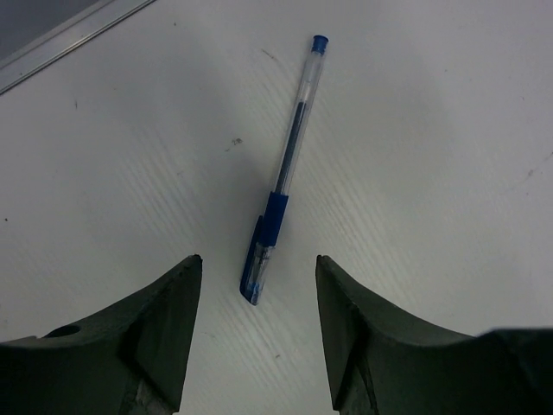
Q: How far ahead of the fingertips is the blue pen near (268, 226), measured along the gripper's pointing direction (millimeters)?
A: 38 mm.
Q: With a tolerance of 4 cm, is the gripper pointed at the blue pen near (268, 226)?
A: Yes.
